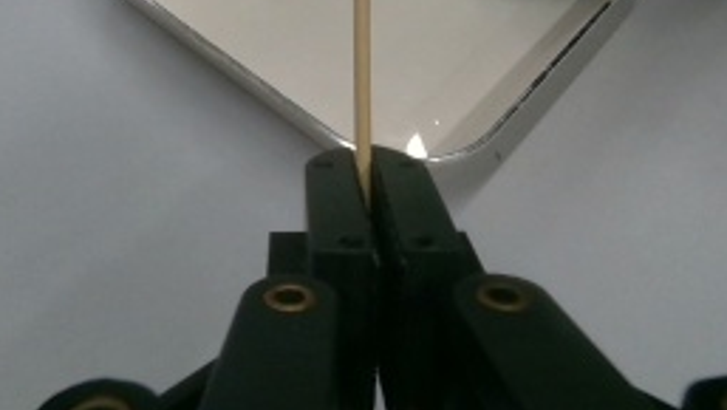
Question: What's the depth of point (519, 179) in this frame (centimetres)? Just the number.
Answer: 18.2

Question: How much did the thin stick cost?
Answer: Can't tell from the photo.

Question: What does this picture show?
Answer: A black gripper holds a thin, light tan stick in front of a pale, shiny object with rounded corners and a silvery edge, on a light grey surface.

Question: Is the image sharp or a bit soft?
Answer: A bit soft and grainy.

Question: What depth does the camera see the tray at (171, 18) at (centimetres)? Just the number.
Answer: 17.0

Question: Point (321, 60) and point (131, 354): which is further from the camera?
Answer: point (321, 60)

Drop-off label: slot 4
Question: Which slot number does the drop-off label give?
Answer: The label gives slot 4.

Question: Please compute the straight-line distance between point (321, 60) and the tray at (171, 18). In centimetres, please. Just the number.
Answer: 4.8

